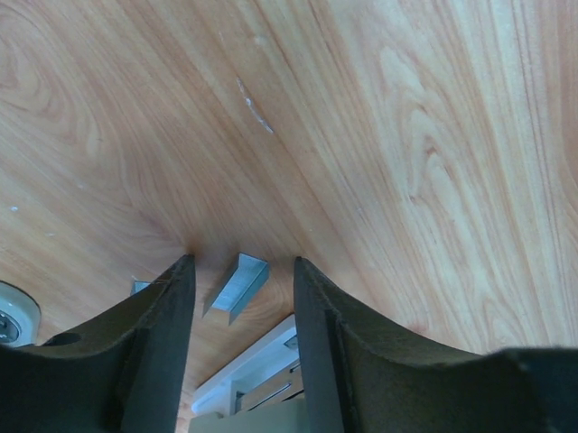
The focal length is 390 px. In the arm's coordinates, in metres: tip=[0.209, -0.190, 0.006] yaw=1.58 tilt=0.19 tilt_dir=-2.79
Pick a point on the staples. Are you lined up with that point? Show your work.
Staples: pixel (237, 287)
Spot straight below the gripper: (243, 264)
Gap right in the image ≈ -0.002 m
Gap up in the image ≈ -0.014 m
Image right, in the arm's axes = (cos(yaw), sin(yaw)) = (cos(1.58), sin(1.58)) = (-0.009, 1.000)
Image up, in the arm's axes = (-sin(yaw), cos(yaw)) = (-1.000, -0.009)
Move = gap right * image right + gap up * image up = -0.002 * (-0.009, 1.000) + (-0.014) * (-1.000, -0.009) = (0.014, -0.002) m
Target = tip + move = (0.209, -0.190) + (0.014, -0.002) = (0.223, -0.192) m
Length of the move = sqrt(0.014^2 + (-0.002)^2) = 0.014 m
Lined up (within 0.02 m)? 0.014 < 0.02, so yes
